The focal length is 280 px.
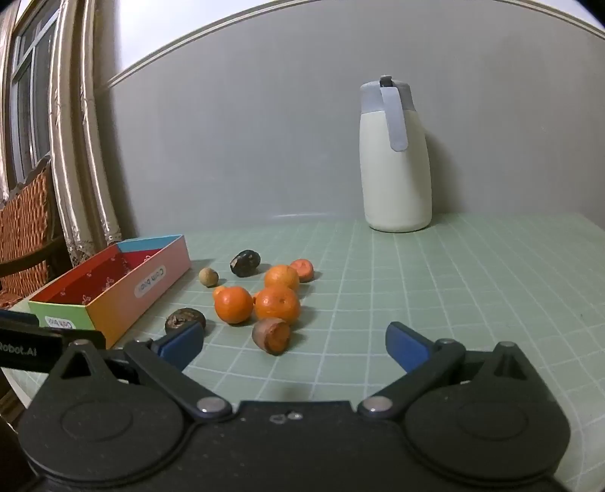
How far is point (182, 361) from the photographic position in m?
0.106

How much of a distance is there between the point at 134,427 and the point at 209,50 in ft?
2.561

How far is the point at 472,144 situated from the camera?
0.472 meters

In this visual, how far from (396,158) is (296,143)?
25.4 centimetres

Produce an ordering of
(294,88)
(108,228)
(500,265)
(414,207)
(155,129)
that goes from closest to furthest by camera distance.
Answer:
(500,265), (414,207), (294,88), (155,129), (108,228)

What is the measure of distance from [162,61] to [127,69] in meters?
0.159

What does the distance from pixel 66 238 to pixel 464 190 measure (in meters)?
1.131

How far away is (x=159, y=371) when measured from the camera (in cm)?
6.8

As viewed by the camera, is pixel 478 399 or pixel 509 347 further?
pixel 509 347

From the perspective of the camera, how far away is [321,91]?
0.529 m

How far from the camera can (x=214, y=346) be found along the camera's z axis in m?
0.253

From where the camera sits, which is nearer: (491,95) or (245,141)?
(491,95)

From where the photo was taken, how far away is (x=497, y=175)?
1.559ft

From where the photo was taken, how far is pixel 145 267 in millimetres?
337

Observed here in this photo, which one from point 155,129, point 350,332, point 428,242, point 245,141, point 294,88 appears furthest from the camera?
point 155,129

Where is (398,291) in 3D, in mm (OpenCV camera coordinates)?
(114, 38, 296)

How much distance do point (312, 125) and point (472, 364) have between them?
586mm

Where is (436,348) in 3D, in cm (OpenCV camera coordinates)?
(4.9, 3.2, 8.6)

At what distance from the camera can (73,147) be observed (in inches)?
25.20

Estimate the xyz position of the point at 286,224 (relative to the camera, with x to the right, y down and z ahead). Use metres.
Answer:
(-0.021, -0.073, 0.624)

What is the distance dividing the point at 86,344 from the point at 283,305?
0.191m

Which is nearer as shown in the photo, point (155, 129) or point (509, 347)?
point (509, 347)

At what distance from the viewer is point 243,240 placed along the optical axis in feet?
1.843
